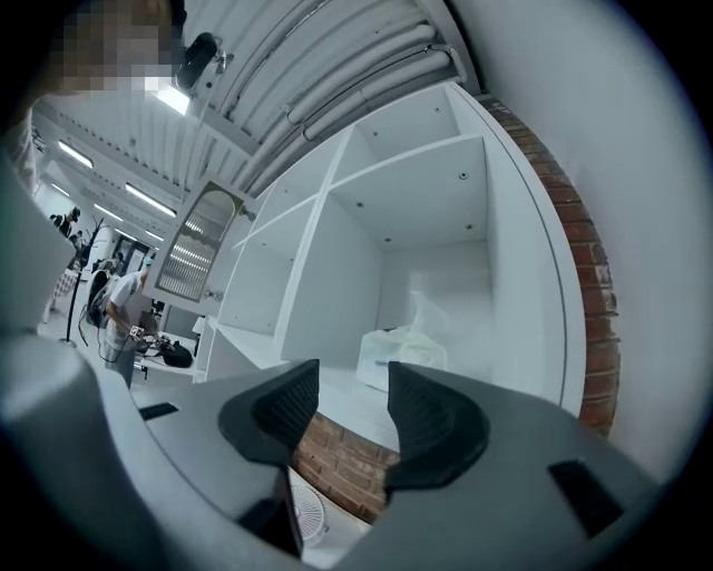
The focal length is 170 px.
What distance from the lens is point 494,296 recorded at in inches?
10.27

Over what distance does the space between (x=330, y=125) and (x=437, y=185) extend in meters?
1.096

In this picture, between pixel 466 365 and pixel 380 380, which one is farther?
pixel 466 365

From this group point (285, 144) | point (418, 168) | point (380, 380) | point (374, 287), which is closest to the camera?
point (380, 380)

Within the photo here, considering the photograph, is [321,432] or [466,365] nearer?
[466,365]

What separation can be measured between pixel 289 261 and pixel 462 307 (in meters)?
0.623

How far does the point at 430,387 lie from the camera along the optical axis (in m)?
0.062

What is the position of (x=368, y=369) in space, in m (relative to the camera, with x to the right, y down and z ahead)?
(0.016, 0.095, 0.167)

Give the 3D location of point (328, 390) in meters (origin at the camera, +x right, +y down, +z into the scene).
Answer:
(-0.024, 0.105, 0.144)

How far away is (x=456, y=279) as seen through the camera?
33.2cm

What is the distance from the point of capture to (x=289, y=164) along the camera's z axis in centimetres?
121.1

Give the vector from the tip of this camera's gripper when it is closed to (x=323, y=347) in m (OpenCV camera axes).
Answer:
(-0.042, 0.056, 0.158)

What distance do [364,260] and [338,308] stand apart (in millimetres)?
134

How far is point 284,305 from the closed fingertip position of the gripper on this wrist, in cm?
16.2

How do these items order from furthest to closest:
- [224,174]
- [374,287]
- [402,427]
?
[224,174] > [374,287] > [402,427]

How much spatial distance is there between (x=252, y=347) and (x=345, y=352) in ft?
0.600

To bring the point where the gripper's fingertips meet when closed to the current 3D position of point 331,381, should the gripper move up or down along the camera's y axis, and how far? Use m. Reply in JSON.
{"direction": "down", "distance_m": 0.054}

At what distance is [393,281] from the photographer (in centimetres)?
42.0

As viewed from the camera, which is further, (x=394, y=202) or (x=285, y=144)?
(x=285, y=144)

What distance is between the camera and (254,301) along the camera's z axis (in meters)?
0.556

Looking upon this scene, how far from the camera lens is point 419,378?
0.233ft

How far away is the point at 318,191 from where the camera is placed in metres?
0.681

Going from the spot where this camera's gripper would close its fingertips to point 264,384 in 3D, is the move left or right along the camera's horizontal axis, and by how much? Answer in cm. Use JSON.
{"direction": "left", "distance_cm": 3.1}

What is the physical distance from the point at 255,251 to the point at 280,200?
0.844ft

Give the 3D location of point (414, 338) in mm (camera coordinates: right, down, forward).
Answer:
(63, 59, 163)

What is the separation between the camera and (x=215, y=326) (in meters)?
0.456

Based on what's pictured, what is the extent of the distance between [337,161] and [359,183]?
0.128m
